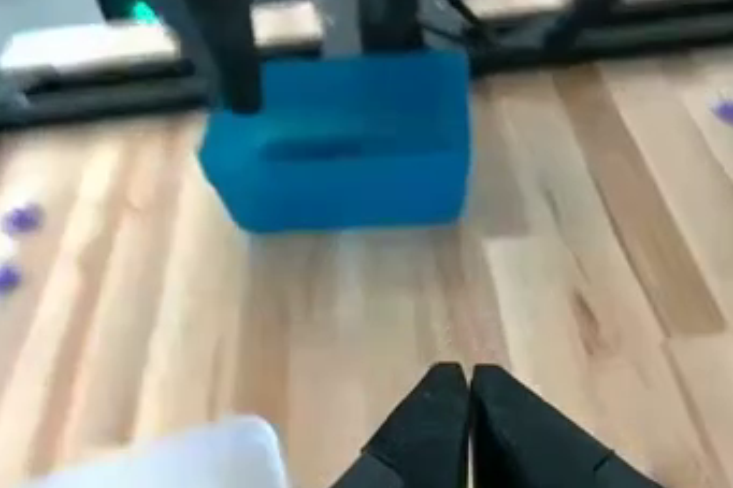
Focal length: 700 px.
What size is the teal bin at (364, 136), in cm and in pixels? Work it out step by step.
Actual span ≈ 18.4 cm
Opposite edges: (200, 149), (468, 136)
Apparent span = √((468 - 200)² + (149 - 136)²) = 268 px
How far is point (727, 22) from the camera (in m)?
0.618
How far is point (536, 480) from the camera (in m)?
0.069
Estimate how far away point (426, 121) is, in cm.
54.5
